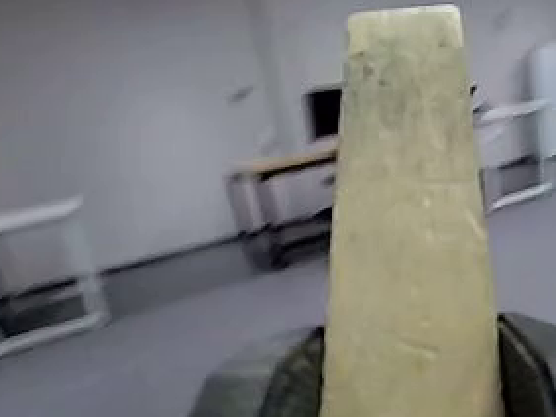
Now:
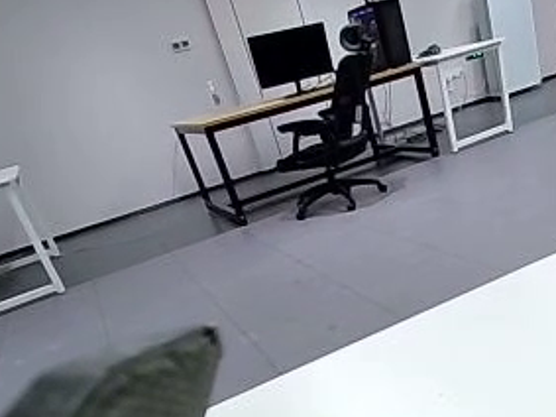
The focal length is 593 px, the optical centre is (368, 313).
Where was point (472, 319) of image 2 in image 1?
hidden
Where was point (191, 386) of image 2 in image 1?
on the gripper
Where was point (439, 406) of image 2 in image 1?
out of view
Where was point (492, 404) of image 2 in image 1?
out of view
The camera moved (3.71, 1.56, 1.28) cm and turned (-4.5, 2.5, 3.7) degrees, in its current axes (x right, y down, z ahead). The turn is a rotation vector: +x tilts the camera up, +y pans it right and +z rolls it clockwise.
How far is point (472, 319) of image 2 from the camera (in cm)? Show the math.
Same point in image 1: hidden, so can't triangulate
Depth ≈ 47.6 cm
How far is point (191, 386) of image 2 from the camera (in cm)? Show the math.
Same point in image 1: it moves with the camera, so can't triangulate
Depth ≈ 8.8 cm
